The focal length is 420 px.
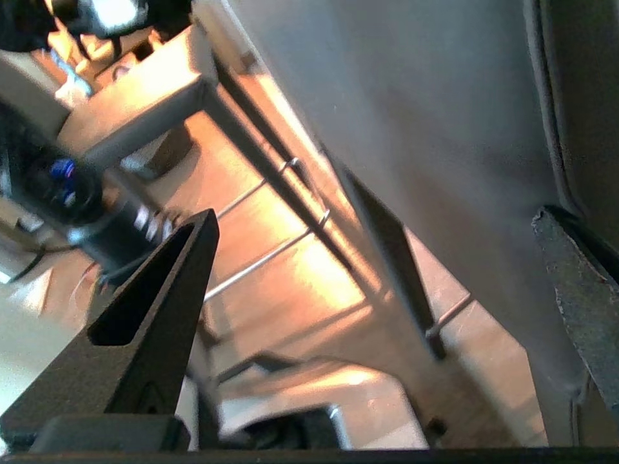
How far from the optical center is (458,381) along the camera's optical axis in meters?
0.726

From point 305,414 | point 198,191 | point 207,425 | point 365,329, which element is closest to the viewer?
point 207,425

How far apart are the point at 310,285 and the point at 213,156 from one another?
3.478 feet

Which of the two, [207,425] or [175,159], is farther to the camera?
[175,159]

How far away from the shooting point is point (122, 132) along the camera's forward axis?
74.6cm

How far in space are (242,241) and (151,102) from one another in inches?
26.43

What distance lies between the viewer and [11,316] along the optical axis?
0.291 m

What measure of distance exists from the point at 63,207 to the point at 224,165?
4.259ft

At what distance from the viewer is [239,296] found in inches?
46.65

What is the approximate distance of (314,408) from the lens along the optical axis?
581mm

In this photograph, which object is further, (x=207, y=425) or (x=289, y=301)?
(x=289, y=301)

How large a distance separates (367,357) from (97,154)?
64.2 centimetres

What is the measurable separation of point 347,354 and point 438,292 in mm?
236

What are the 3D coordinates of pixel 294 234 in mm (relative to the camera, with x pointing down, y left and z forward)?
(8, 41, 1244)

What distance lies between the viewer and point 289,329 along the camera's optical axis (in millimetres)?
1013

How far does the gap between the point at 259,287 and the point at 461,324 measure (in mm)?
577

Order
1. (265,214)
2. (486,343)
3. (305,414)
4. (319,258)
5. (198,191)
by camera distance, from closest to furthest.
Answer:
(305,414)
(486,343)
(319,258)
(265,214)
(198,191)

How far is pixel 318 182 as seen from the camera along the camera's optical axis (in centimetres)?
135.5

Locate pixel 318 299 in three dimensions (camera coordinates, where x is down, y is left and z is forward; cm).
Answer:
(16.8, -2.4, 102.8)

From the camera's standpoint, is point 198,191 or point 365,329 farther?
point 198,191

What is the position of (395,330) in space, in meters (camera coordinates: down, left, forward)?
(0.209, -0.184, 0.861)

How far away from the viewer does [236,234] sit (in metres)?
1.401

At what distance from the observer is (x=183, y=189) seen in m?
1.844
